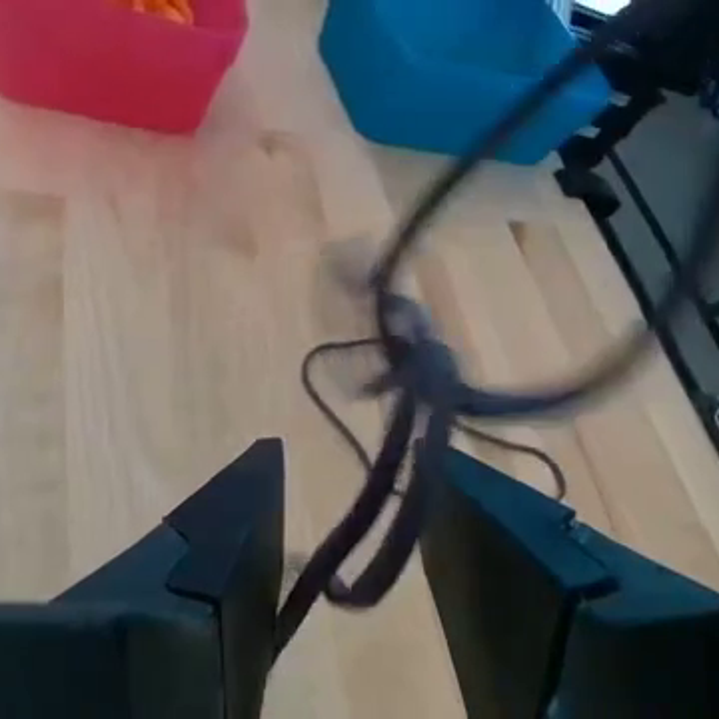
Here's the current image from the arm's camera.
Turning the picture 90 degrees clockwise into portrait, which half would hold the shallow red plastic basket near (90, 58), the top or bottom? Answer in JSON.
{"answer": "top"}

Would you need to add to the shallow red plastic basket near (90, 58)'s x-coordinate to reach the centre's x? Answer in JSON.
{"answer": "yes"}

